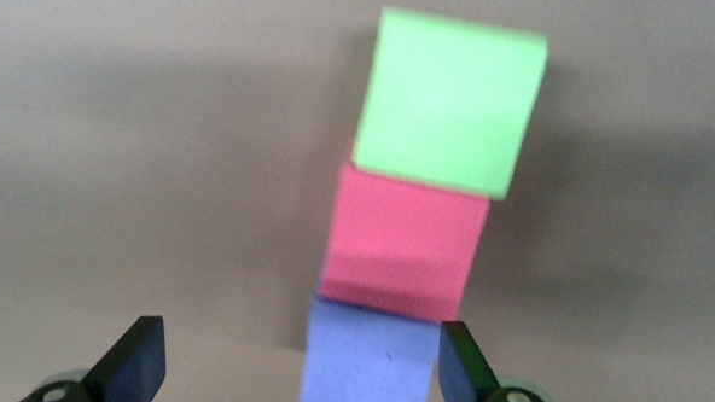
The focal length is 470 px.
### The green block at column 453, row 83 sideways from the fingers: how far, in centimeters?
Around 5.5 centimeters right.

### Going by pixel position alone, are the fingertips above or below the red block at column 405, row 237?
In the photo, the fingertips are below the red block at column 405, row 237.

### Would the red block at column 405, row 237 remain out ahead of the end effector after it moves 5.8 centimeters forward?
no

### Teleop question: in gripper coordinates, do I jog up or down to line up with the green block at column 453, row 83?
Shift up.

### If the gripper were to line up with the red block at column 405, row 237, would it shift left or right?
Going by the photo, right.

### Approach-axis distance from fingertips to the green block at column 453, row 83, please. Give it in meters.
About 0.015 meters along the axis.

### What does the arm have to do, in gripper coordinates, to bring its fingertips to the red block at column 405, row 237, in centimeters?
It's 4.1 centimeters right, 3.0 centimeters up and 3.3 centimeters forward.

